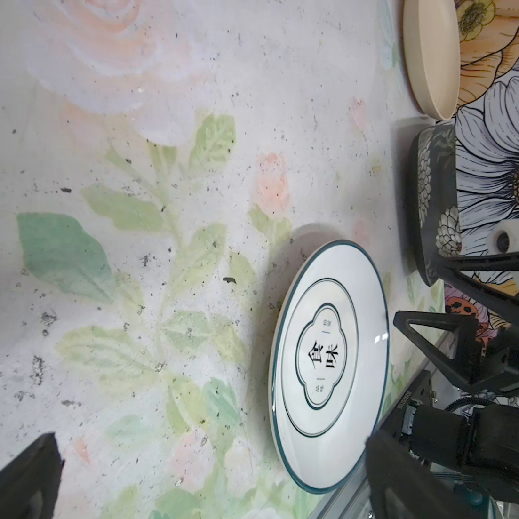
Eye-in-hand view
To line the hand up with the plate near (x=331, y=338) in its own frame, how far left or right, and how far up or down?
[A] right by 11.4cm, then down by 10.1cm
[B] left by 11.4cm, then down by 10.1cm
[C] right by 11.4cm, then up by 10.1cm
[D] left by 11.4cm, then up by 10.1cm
[A]
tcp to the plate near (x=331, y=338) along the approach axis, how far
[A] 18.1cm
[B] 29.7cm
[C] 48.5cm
[A]
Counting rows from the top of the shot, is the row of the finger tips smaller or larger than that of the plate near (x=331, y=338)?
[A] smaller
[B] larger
[B]
